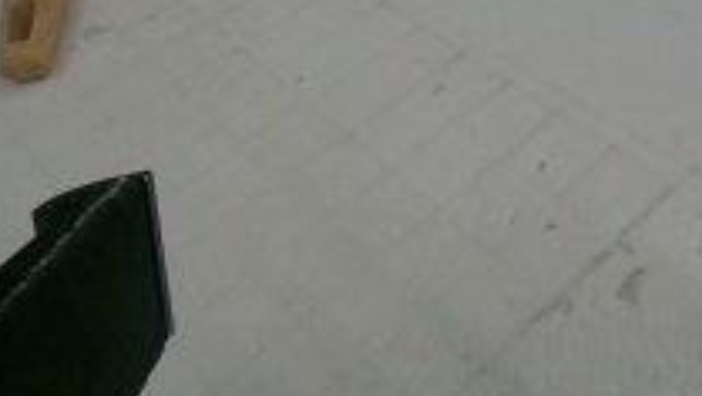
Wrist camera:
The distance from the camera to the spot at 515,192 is 19.1 centimeters.
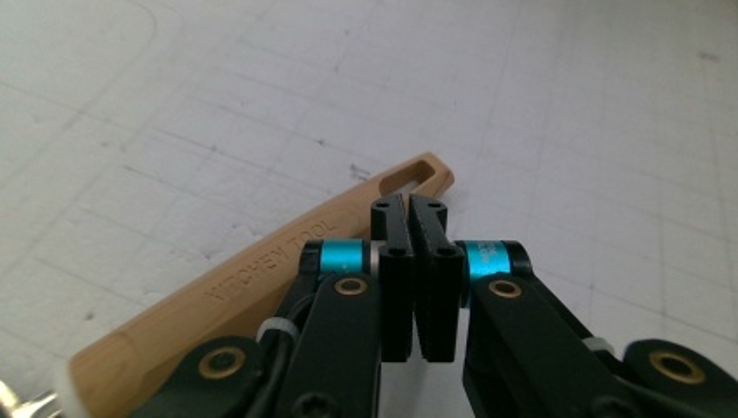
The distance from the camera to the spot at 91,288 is 11.4 centimeters.
